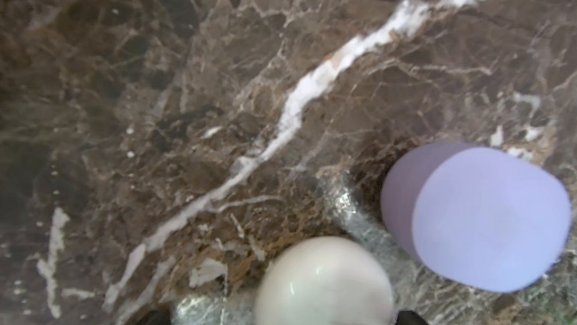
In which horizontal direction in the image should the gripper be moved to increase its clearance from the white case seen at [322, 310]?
left
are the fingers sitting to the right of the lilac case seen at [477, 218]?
no
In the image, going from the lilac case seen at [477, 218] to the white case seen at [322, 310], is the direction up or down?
down
